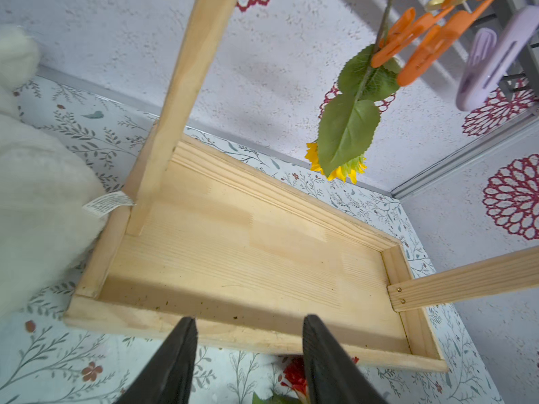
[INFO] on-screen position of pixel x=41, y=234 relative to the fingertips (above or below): Above
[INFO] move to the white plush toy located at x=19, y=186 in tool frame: 0.148 m to the left, then 0.031 m up, then 0.069 m forward
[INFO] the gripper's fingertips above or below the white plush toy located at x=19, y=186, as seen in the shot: Below
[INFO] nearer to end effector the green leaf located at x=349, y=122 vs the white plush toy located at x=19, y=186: The white plush toy
